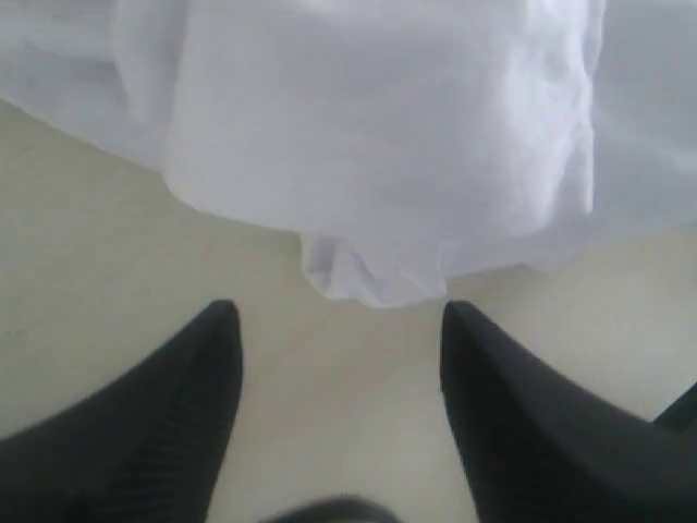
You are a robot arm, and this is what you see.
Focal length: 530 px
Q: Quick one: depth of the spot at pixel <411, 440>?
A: It's roughly 29.4 cm from the lens.
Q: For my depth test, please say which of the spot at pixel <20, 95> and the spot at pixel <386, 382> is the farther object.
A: The spot at pixel <386, 382> sits farther back.
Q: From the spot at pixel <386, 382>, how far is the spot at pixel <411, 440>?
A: ~4.2 cm
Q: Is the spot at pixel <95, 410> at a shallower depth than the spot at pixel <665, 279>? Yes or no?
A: yes
